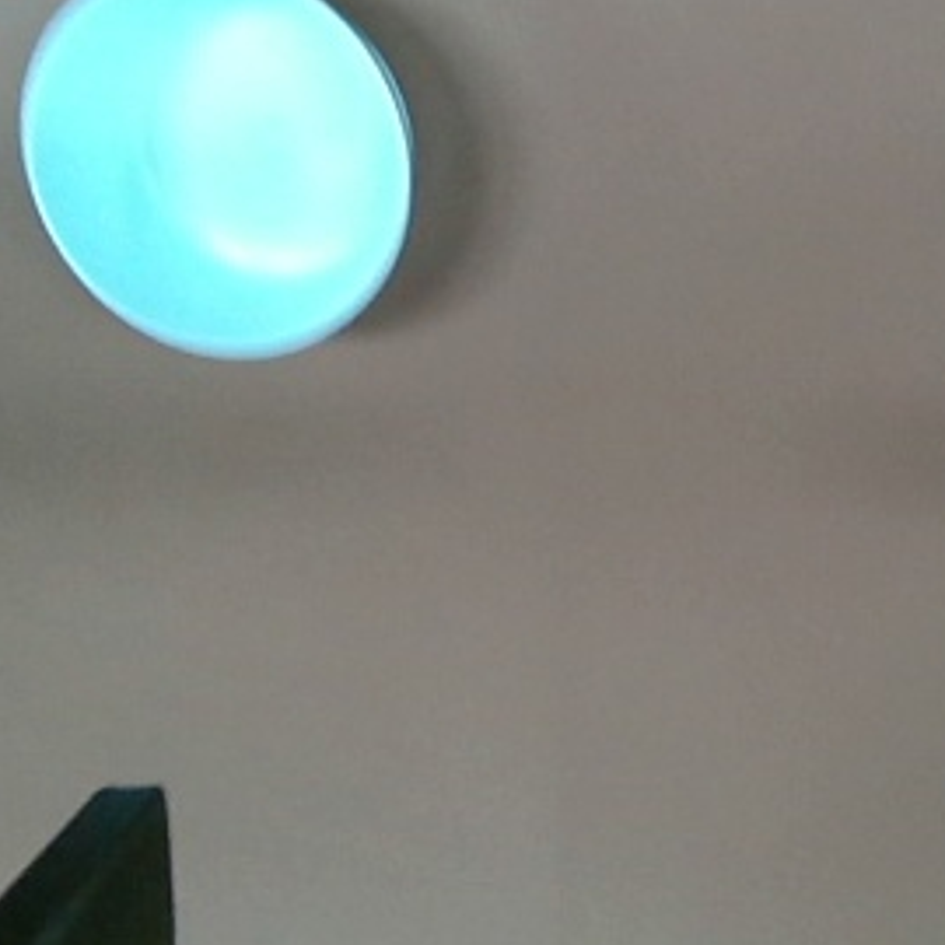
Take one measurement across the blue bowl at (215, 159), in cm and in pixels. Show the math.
Actual span ≈ 12.9 cm
Edge pixels: (66, 3), (370, 307)
Apparent span = sqrt((370 - 66)^2 + (307 - 3)^2) = 430 px
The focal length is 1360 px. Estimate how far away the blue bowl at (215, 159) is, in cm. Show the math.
Distance = focal length * actual span / apparent span = 1360 * 12.9 / 430 = 40.8 cm
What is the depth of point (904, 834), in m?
0.507
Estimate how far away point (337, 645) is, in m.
0.505
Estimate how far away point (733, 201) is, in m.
0.443
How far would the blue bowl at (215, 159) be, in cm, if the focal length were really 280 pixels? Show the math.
Distance = focal length * actual span / apparent span = 280 * 12.9 / 430 = 8.4 cm
